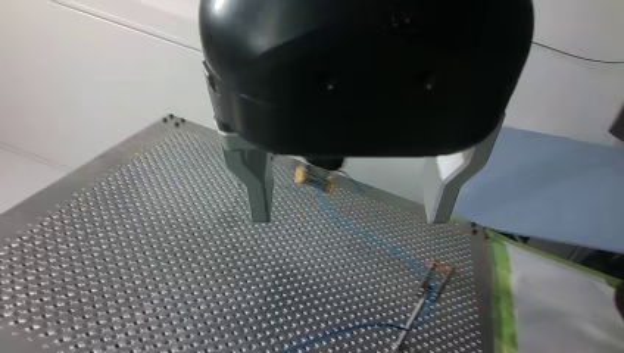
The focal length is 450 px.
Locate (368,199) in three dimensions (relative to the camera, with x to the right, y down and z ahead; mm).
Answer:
(118, 20, 1019)

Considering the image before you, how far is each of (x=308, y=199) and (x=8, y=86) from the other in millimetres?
1469

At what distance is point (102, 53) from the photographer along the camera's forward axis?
157.0 cm

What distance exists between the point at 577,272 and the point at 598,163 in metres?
0.42

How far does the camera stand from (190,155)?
0.97 meters

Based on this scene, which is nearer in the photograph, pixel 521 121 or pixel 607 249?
pixel 607 249

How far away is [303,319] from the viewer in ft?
2.18

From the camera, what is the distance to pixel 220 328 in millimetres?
611

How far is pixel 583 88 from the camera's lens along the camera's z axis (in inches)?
51.80

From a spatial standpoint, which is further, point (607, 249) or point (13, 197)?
point (13, 197)

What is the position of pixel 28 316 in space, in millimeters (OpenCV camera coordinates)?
(-352, 155, 547)

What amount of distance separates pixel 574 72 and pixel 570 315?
76.8cm

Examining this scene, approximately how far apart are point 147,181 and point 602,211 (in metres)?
1.05

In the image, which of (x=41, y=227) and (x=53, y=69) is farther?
(x=53, y=69)

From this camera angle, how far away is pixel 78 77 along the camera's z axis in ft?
5.38

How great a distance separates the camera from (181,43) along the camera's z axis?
149.1 centimetres

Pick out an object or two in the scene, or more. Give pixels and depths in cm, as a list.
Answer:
- perforated steel tabletop [111, 243]: 68.9 cm

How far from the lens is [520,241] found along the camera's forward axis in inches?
43.20
